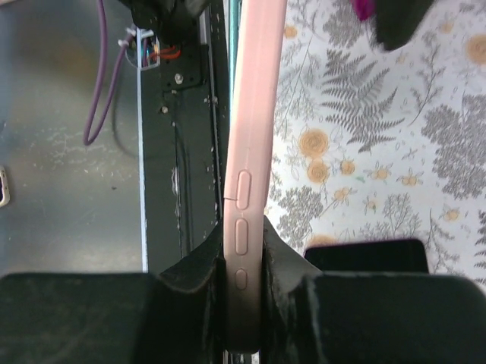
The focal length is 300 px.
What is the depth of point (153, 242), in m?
0.46
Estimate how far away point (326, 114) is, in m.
0.41
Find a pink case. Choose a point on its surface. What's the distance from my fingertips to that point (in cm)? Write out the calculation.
Where the fingertips would meet: at (242, 224), depth ≈ 14.9 cm
Pink case: at (262, 23), depth ≈ 7.7 cm
Ahead = object depth - fingertip depth = 7.7 - 14.9 = -7.2 cm
Right of the fingertips ≈ 0.6 cm
Down from the fingertips ≈ -6.2 cm
Total distance = √(ahead² + right² + down²) = √((-7.2)² + 0.6² + (-6.2)²) = 9.5 cm
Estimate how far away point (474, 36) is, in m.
0.37
